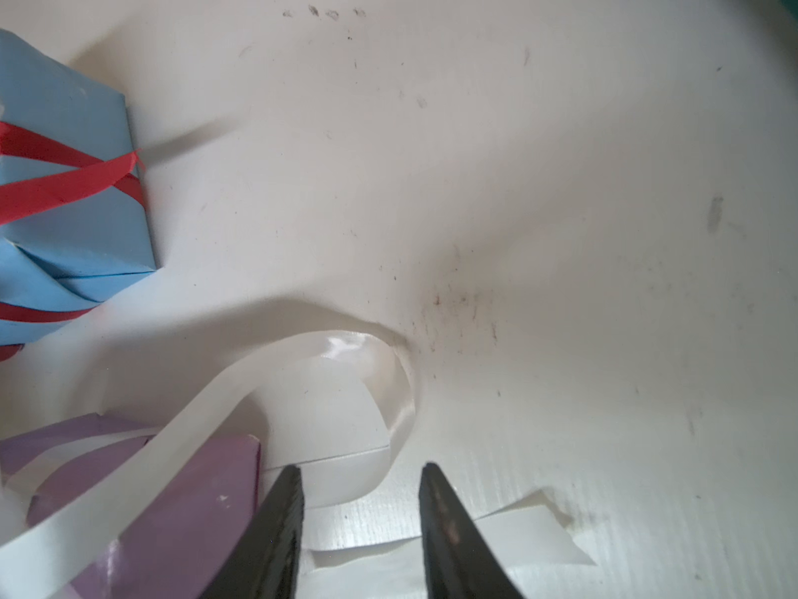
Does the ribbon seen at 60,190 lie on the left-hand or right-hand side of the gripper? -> Left
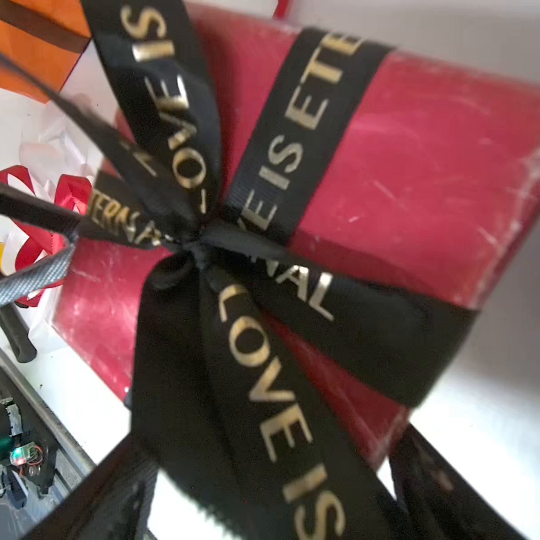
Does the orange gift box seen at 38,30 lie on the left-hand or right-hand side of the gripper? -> Left
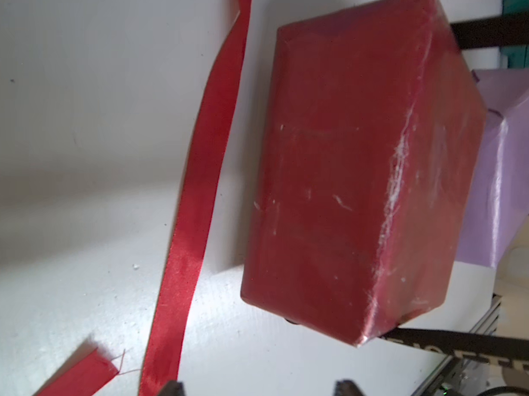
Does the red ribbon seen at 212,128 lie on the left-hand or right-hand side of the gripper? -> Left
